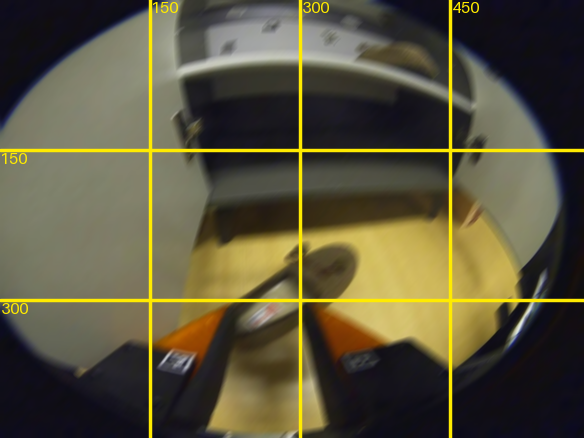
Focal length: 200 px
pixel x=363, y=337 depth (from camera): 3.1 inches
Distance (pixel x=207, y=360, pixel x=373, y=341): 3.1 inches
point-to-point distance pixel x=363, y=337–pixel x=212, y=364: 2.9 inches
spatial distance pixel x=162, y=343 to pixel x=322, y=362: 3.1 inches
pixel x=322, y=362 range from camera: 2.5 inches
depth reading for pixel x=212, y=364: 2.2 inches
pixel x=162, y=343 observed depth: 2.4 inches
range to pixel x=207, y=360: 2.2 inches
